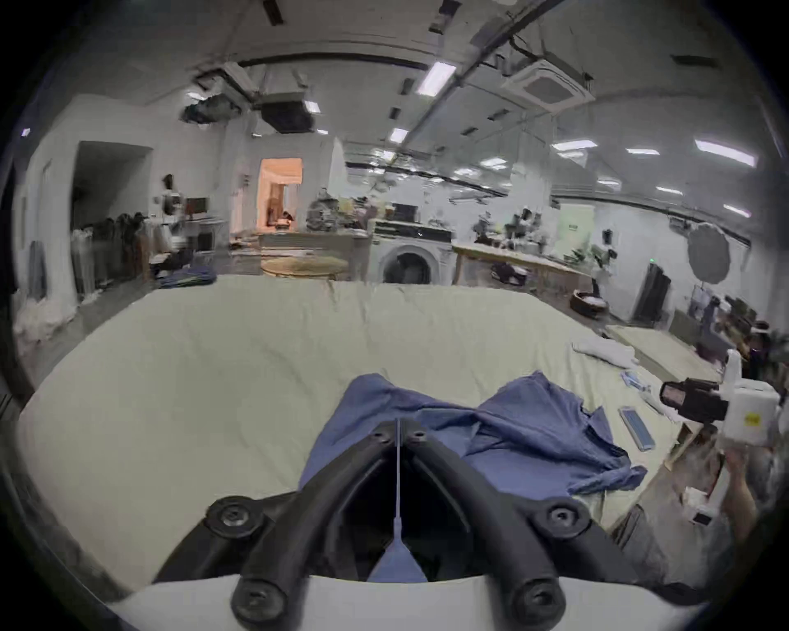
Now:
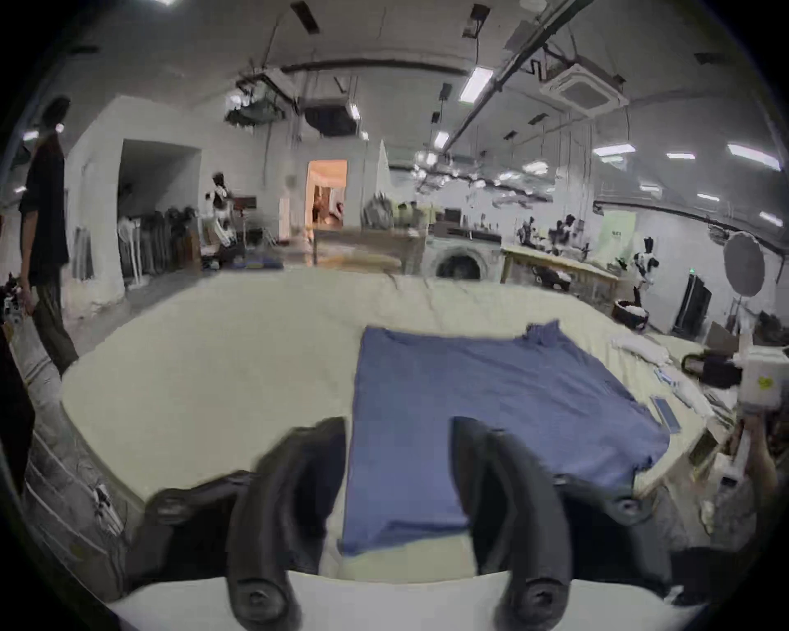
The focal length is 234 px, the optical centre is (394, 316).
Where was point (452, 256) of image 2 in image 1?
[400, 255]
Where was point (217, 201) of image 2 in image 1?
[166, 206]
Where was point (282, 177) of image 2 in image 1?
[235, 177]
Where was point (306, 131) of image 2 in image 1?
[261, 127]
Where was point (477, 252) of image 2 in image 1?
[427, 250]
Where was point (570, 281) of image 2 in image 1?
[527, 275]
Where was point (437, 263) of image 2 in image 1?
[384, 263]
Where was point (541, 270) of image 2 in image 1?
[497, 266]
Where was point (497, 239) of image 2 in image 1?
[447, 236]
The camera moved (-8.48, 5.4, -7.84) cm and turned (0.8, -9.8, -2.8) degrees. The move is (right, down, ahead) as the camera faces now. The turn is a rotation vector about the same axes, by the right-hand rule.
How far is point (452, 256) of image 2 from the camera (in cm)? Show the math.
In image 1: (400, 255)
Lens distortion: small
Without the rotation = (400, 255) rotated by (-0.8, 9.8, 2.8) degrees = (443, 259)
Parallax in x = 443 − 452 = -9 px, too small to triangulate
Estimated depth ≈ 168.6 cm
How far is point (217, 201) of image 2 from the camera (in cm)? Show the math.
In image 1: (166, 206)
Lens distortion: too large to triangulate
Estimated depth ≈ 265.8 cm
